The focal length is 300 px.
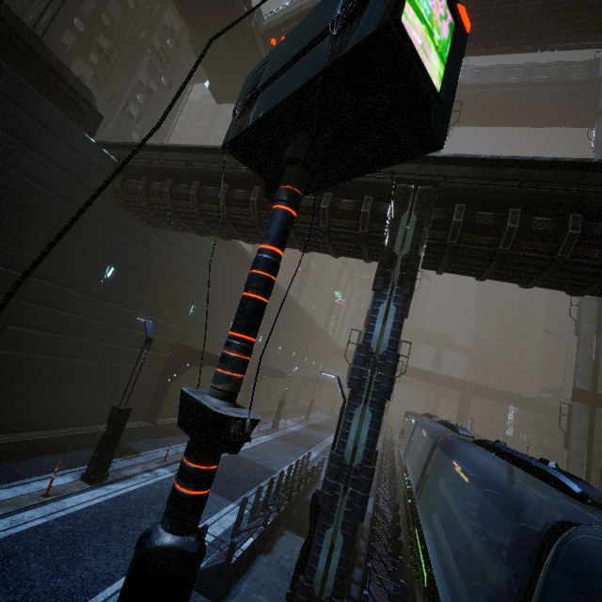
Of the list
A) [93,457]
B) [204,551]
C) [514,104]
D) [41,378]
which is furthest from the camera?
[514,104]

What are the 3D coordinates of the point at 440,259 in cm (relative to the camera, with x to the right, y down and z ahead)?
(458, -137, 988)

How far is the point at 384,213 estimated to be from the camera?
30.5ft

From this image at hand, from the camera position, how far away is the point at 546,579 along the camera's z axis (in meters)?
3.41

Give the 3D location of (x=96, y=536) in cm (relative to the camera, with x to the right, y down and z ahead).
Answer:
(-529, 609, 778)

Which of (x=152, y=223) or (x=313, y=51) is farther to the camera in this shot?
(x=152, y=223)

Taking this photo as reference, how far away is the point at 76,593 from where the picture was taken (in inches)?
241

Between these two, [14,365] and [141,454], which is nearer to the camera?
[14,365]

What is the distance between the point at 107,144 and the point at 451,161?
524 inches

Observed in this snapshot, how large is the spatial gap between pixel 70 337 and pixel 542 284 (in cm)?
1817

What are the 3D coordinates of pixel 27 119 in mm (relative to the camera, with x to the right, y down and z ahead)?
(-9298, -6161, 10242)

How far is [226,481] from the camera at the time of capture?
1326 centimetres

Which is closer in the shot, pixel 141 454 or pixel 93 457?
pixel 93 457

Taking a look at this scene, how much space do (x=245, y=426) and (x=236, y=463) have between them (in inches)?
611

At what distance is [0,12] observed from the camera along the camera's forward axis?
9523 mm

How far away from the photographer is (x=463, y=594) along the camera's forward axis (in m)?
5.57

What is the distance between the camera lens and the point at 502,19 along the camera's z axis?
57.6ft

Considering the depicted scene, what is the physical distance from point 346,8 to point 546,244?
822 cm

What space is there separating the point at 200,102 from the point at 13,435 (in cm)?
8323

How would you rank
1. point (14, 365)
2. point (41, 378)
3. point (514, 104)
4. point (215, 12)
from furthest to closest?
point (514, 104) → point (215, 12) → point (41, 378) → point (14, 365)

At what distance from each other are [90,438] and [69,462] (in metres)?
2.66

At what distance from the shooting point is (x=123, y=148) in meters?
12.6

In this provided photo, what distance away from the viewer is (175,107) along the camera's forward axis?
2903cm
